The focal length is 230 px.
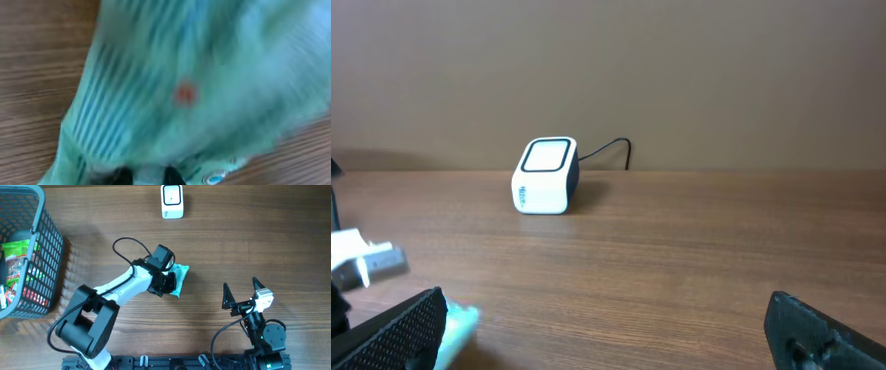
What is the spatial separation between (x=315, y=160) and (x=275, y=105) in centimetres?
10.4

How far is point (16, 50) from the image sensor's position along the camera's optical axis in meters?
0.072

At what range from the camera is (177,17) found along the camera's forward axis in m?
0.090

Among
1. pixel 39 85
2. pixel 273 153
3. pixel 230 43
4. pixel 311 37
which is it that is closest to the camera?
pixel 39 85

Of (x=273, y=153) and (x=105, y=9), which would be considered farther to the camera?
(x=273, y=153)

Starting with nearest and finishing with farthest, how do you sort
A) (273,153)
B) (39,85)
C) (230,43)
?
1. (39,85)
2. (230,43)
3. (273,153)

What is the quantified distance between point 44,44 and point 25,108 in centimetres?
2.5

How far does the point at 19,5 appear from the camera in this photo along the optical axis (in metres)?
0.069

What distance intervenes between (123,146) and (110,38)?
45 millimetres

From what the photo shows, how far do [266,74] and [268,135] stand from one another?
5.1 centimetres

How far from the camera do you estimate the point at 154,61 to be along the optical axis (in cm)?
9.2

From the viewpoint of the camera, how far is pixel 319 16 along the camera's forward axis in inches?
4.91

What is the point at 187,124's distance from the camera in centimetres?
10.6

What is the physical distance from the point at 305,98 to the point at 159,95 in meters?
0.105

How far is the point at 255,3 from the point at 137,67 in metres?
0.061

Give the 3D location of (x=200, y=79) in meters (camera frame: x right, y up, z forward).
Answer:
(0.016, 0.006, 0.103)

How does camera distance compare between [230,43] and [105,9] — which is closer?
[105,9]

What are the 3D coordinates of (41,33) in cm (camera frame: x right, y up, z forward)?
(-4.2, 2.0, 7.4)

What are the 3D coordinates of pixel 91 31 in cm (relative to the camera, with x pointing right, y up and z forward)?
(-2.7, 2.2, 8.1)

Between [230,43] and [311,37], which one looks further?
[311,37]

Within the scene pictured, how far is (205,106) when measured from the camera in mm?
108

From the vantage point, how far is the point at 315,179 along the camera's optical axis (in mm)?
212

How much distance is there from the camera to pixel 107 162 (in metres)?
0.093
